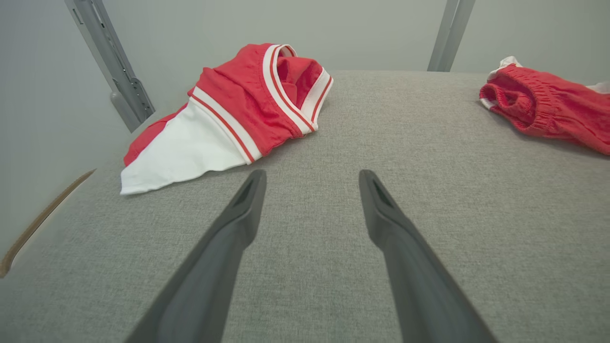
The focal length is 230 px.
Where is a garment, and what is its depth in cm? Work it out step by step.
Position in the image: (257, 96)
Edges: (126, 166), (322, 67)
Span in the image = sqrt((322 - 126)**2 + (166 - 67)**2) = 220 px
True span ~ 24.2 cm
Distance from the camera = focal length * true span / span in the image = 230 * 24.2 / 220 = 25.3 cm
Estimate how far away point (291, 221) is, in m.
0.194
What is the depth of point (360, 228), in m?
0.187
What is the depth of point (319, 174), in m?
0.227
